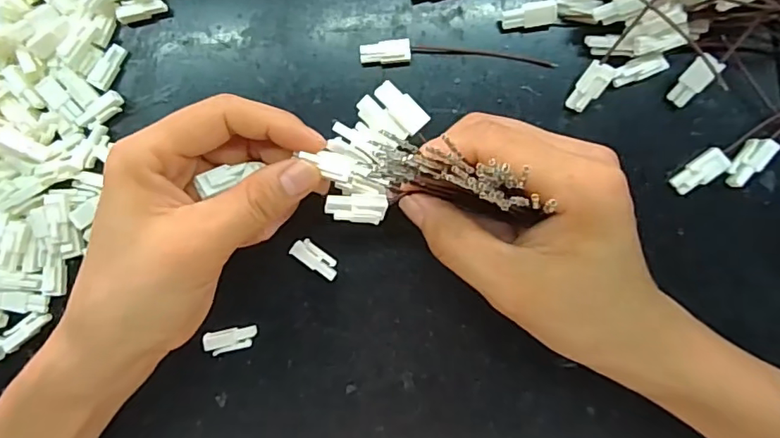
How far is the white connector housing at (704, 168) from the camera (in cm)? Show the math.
Endpoints: (673, 189), (726, 154)
Real span: about 2.9 cm
Span in pixels = sqrt((726 - 673)^2 + (189 - 154)^2) = 64 px
Focal length: about 540 px
Distance from the camera = focal length * real span / span in pixels = 540 * 2.9 / 64 = 24.5 cm
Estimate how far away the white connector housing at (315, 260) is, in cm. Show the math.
Endpoints: (293, 243), (336, 275)
Real span: about 2.7 cm
Span in pixels = sqrt((336 - 293)^2 + (275 - 243)^2) = 54 px
Distance from the camera = focal length * real span / span in pixels = 540 * 2.7 / 54 = 27.0 cm
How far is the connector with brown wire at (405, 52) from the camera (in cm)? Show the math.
Endpoints: (359, 61), (553, 64)
Real span: about 9.7 cm
Span in pixels = sqrt((553 - 359)^2 + (64 - 61)^2) = 194 px
Distance from the camera = focal length * real span / span in pixels = 540 * 9.7 / 194 = 27.0 cm
